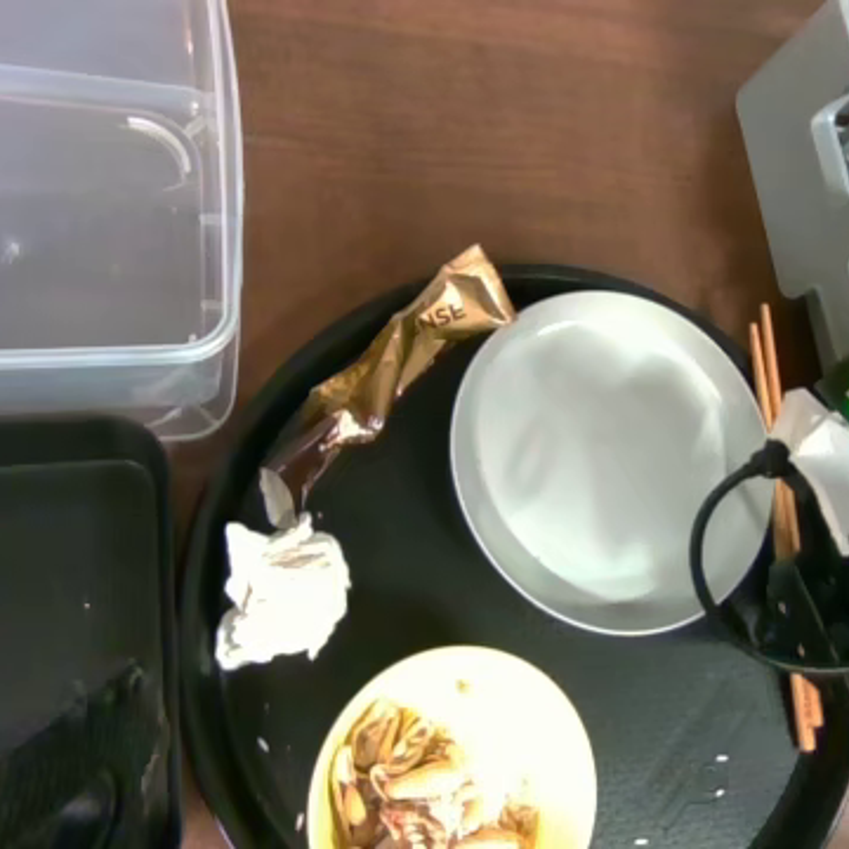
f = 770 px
- Quick question: the white tissue or the gold-brown wrapper, which is closer to the gripper's fingertips?
= white tissue
- In this photo, is the plate located at [604, 423] on the right or the left side of the gripper?
= right
- The white tissue remains still. In the picture, must the plate located at [604, 423] travel down or up to get to it?
= down
